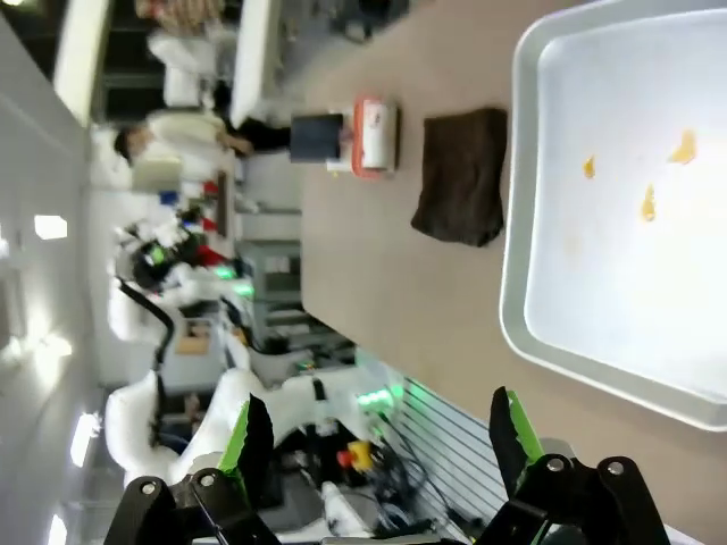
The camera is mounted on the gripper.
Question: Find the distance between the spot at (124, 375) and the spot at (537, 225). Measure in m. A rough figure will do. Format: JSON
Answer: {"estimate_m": 6.10}

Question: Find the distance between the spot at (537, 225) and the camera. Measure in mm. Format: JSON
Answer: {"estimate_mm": 410}

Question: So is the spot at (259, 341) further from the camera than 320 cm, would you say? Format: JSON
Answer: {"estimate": false}

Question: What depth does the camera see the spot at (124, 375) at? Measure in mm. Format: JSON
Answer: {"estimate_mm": 5137}

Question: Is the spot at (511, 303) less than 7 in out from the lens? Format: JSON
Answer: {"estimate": false}

